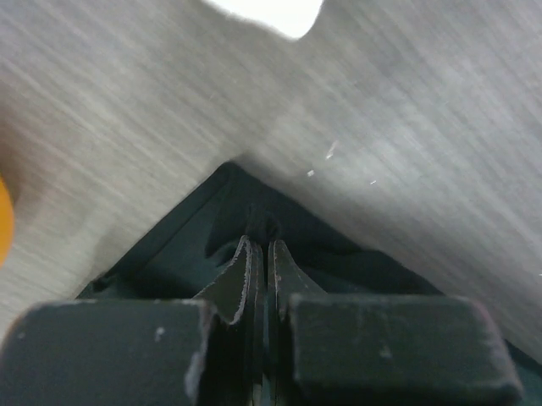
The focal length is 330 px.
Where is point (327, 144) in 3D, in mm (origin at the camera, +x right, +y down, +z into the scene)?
(30, -33, 182)

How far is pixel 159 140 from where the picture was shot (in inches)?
7.12

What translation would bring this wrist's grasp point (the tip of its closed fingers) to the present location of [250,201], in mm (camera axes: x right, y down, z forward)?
(-9, -20, 47)

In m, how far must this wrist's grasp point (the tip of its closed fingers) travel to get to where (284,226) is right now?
0.056

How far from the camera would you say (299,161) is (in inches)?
7.37

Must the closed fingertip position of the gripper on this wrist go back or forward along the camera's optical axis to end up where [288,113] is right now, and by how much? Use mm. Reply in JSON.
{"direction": "forward", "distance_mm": 25}

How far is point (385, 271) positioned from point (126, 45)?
200 mm

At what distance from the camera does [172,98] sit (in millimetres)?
171

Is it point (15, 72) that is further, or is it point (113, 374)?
point (15, 72)

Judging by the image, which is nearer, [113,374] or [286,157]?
[113,374]

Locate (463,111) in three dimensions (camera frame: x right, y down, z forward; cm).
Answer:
(10.1, -5.0, 17.4)

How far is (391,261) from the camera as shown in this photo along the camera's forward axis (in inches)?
8.65

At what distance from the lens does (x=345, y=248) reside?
0.703 ft

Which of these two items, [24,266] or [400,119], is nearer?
[400,119]

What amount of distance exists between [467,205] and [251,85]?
14.6 centimetres

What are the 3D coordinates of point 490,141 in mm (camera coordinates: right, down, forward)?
(121, -35, 182)

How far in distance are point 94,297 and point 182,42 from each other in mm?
169

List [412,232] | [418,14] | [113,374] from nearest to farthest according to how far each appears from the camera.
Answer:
[113,374] → [418,14] → [412,232]

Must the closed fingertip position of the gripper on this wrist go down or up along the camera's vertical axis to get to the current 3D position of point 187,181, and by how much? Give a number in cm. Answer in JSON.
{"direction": "up", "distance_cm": 3.2}

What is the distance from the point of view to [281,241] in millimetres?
136

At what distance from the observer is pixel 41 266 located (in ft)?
0.724

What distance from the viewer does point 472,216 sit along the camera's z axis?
204 millimetres

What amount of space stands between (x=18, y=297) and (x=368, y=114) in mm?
264

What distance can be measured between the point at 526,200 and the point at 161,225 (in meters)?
0.223

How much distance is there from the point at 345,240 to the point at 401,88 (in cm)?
9.5

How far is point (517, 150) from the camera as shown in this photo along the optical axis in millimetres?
184

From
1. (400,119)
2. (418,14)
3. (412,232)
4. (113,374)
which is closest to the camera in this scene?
(113,374)
